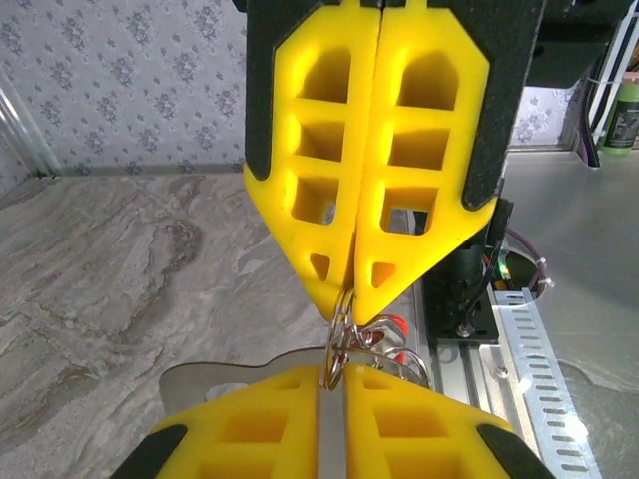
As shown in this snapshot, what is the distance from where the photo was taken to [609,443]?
31.4 cm

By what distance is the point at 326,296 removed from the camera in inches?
3.39

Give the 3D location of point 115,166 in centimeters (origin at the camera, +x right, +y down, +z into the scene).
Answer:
(-43.5, -15.4, 81.0)

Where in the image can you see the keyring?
[343,346]

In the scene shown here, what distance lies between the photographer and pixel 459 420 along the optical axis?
65 millimetres

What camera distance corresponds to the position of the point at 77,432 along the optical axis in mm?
356

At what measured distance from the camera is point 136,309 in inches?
18.35

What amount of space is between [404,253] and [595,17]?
7.7 centimetres

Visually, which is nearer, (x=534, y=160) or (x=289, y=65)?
(x=289, y=65)

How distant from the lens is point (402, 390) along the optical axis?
0.075m

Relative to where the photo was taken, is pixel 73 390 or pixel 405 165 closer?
pixel 405 165

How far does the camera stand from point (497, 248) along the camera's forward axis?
407 millimetres

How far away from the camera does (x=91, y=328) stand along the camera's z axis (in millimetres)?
449

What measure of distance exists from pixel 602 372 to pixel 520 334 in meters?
0.074

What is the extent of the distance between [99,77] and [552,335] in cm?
79.8

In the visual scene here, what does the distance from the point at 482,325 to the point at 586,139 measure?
16.51 inches

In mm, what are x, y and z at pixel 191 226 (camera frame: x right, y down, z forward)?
(-199, -21, 586)

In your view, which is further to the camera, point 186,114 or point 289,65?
point 186,114
